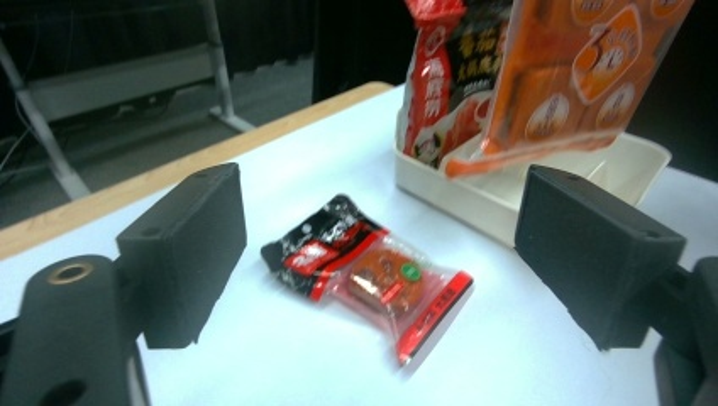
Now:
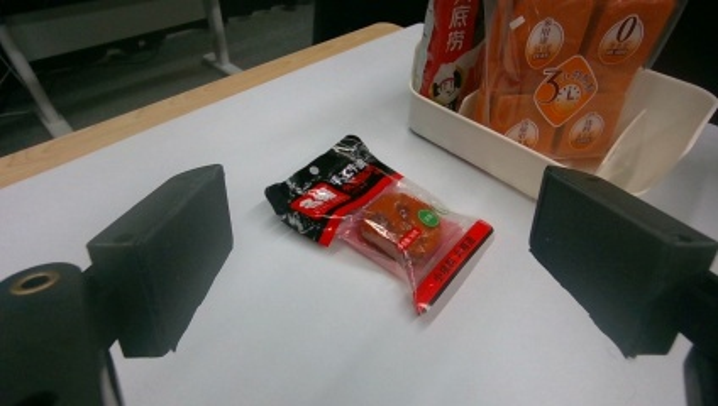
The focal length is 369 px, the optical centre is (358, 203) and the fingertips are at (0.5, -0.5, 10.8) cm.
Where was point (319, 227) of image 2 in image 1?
[310, 283]
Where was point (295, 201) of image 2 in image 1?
[288, 258]
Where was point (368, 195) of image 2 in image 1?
[355, 251]
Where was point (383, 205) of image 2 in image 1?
[369, 261]
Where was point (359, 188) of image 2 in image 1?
[348, 245]
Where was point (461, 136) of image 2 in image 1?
[443, 191]
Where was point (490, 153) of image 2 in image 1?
[470, 206]
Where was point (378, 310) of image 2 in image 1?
[363, 362]
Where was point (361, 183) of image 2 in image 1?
[350, 239]
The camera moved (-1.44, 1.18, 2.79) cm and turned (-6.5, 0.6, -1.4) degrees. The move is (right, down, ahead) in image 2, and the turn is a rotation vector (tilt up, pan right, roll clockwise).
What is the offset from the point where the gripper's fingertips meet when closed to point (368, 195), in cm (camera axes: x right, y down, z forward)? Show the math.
Same point in image 1: (355, 251)
Lens distortion: small
Without the rotation = (355, 251) rotated by (6.5, -0.6, 1.4) degrees = (351, 209)
Shift in x = 351 - 368 = -17 px
Pixels from centre = 351 - 358 = -7 px
Depth = (focal length × move right - pixels from centre × move ahead) / shift = (369 × (-1.44) - (-7) × 2.79) / (-17) = (-531.36 - (-19.53)) / (-17) = -511.83 / (-17) = 30.1 cm
Right of the camera = (x - centre x) × depth / focal length = (368 - 358) × 30.1 / 369 = 0.8 cm
Down from the camera = (y - centre y) × depth / focal length = (195 - 203) × 30.1 / 369 = -0.7 cm
From the fingertips = (right, down, depth) - fingertips = (0.8, -0.7, 30.1) - (0.5, -0.5, 10.8) = (0.3, -0.2, 19.3) cm
If I closed now, would that point be between the fingertips? no
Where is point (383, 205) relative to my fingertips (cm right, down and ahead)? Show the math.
Same point in image 1: (369, 261)
Lens distortion: small
Without the rotation = (369, 261) rotated by (6.5, -0.6, 1.4) degrees = (364, 219)
Shift in x = 364 - 383 = -19 px
Pixels from centre = 364 - 358 = 6 px
Depth = (focal length × move right - pixels from centre × move ahead) / shift = (369 × (-1.44) - 6 × 2.79) / (-19) = (-531.36 - 16.74) / (-19) = -548.1 / (-19) = 28.8 cm
Right of the camera = (x - centre x) × depth / focal length = (383 - 358) × 28.8 / 369 = 2.0 cm
Down from the camera = (y - centre y) × depth / focal length = (205 - 203) × 28.8 / 369 = 0.2 cm
From the fingertips = (right, down, depth) - fingertips = (2.0, 0.2, 28.8) - (0.5, -0.5, 10.8) = (1.5, 0.7, 18.0) cm
If I closed now, would that point be between the fingertips? no
